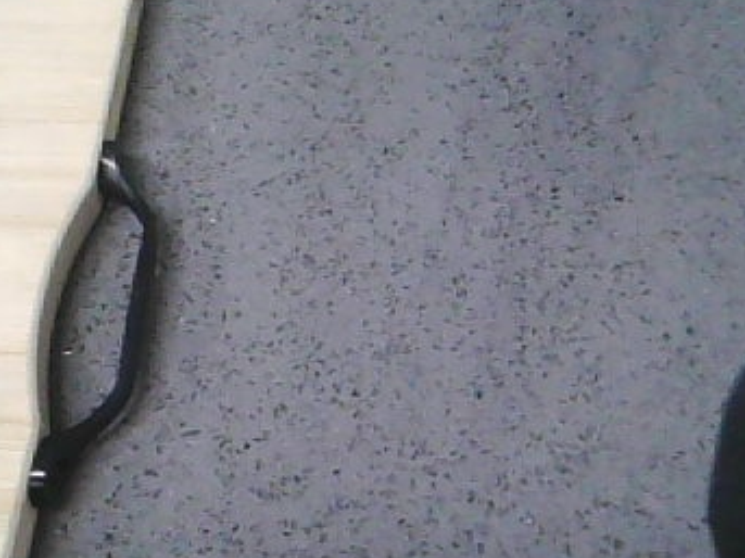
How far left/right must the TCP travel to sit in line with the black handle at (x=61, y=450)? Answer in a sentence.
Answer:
I need to move sideways to line up with the black handle at (x=61, y=450), and the move is 7.2cm left.
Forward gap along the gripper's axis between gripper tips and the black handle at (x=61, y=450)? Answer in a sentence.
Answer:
To be level with the black handle at (x=61, y=450), the gripper must still advance 13.4cm.
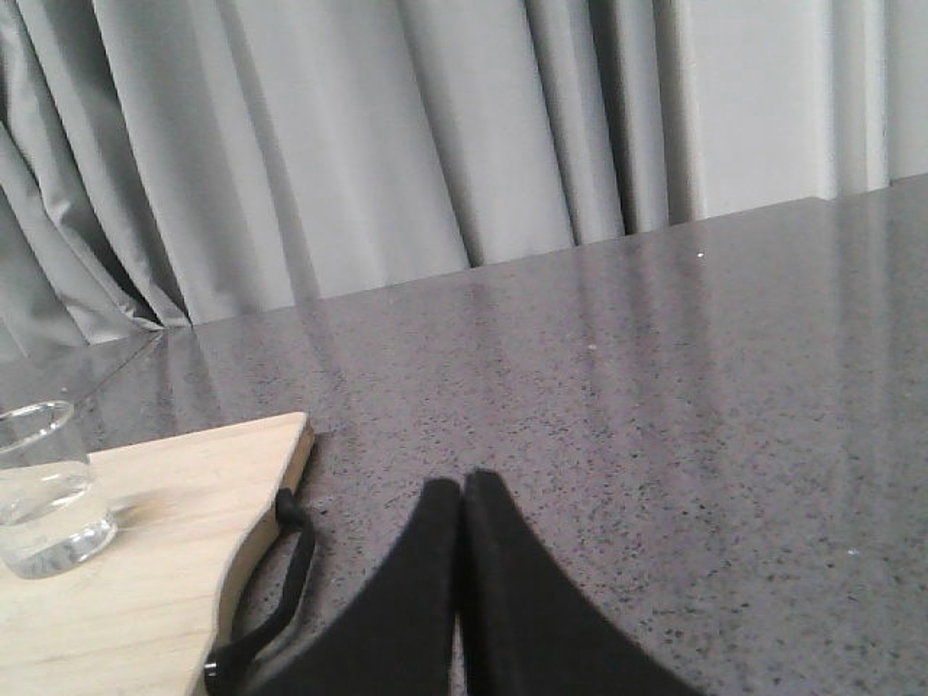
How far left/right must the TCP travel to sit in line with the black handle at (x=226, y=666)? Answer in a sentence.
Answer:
I need to move sideways to line up with the black handle at (x=226, y=666), and the move is 7.9cm left.
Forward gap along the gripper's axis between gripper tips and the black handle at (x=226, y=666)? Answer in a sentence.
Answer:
To be level with the black handle at (x=226, y=666), the gripper must still advance 8.4cm.
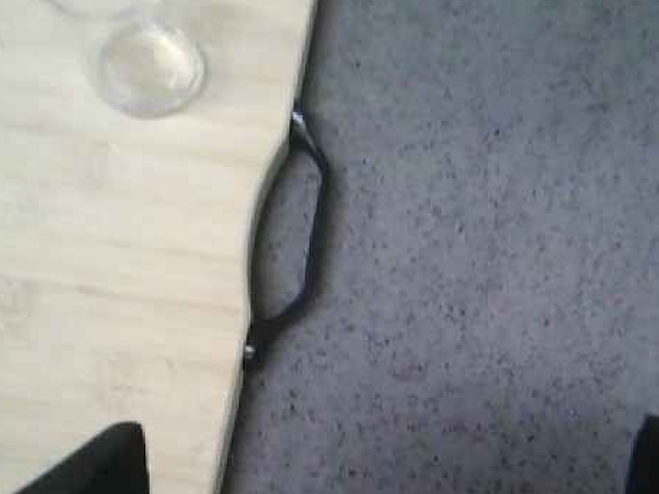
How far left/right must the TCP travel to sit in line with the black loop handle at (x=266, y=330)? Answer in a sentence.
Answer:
I need to move sideways to line up with the black loop handle at (x=266, y=330), and the move is 4.9cm left.
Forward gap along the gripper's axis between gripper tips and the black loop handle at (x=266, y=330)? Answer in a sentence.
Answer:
To be level with the black loop handle at (x=266, y=330), the gripper must still advance 14.1cm.
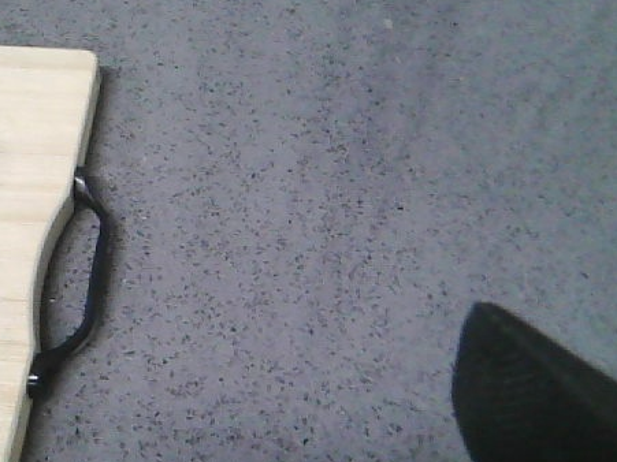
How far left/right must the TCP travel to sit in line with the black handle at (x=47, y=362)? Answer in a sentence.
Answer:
I need to move sideways to line up with the black handle at (x=47, y=362), and the move is 7.1cm left.
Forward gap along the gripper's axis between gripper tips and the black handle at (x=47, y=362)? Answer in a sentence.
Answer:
To be level with the black handle at (x=47, y=362), the gripper must still advance 13.2cm.
